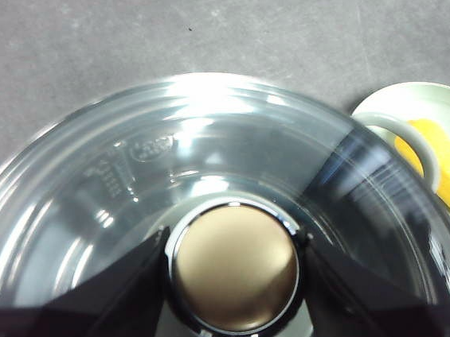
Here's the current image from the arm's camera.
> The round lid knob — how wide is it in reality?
It's about 3.7 centimetres across.
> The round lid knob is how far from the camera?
Roughly 10.8 centimetres from the viewpoint.
